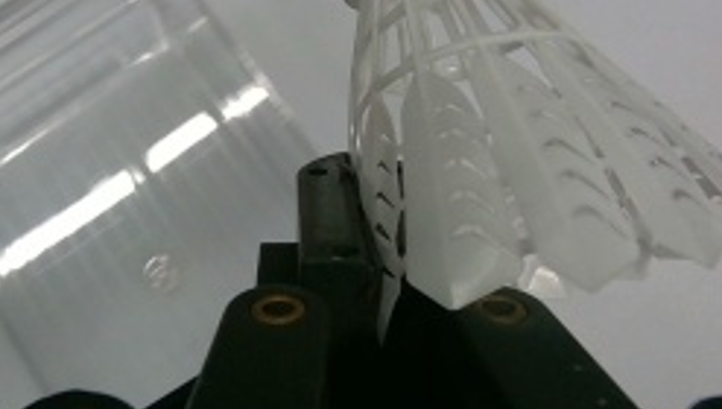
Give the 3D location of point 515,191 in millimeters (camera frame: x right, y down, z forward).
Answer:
(18, -2, 78)

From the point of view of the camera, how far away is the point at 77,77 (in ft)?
0.963

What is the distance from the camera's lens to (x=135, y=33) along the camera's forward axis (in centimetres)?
30.0

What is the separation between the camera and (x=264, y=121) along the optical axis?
29.9 cm

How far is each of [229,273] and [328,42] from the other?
12.2 centimetres

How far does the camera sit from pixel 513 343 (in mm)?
72

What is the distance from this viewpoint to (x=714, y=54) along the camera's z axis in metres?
0.326

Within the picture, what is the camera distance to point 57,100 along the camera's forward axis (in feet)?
0.954

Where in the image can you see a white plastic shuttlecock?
(489,112)

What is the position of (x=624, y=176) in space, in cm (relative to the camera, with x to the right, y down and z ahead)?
(3.0, -0.3, 7.7)

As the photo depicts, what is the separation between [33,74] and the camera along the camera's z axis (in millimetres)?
291

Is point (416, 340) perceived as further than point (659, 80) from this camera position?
No

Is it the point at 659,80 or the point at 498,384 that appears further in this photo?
the point at 659,80

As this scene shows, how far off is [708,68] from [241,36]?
0.228 metres

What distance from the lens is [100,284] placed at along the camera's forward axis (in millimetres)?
279

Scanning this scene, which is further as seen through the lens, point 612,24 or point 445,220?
point 612,24

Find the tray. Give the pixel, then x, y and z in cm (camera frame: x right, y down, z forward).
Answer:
[10,173], at (-16.6, -1.4, 28.2)

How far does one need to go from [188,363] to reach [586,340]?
6.99 inches

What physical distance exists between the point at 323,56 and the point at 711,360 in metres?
0.224
